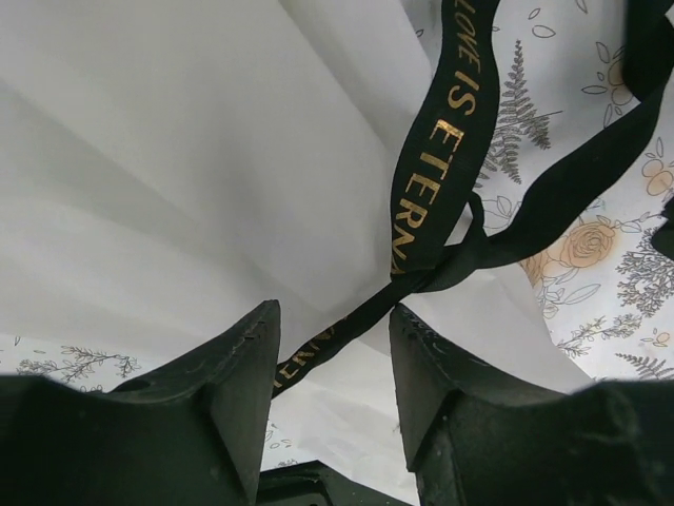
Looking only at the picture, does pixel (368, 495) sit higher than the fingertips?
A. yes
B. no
B

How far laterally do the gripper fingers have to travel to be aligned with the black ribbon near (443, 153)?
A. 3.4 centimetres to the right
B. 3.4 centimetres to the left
A

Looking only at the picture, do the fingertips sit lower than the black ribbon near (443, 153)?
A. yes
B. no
A

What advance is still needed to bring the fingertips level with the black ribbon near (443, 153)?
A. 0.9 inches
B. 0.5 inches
A

